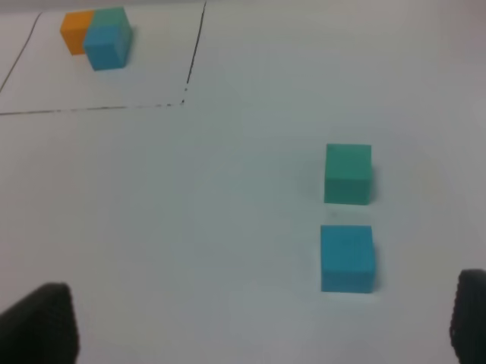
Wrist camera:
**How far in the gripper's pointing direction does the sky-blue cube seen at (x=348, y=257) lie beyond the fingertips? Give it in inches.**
7.9 in

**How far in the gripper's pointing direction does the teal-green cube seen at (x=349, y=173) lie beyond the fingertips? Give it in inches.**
10.7 in

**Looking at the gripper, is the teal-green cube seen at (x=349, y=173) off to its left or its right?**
Right

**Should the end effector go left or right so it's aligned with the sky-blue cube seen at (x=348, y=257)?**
Right

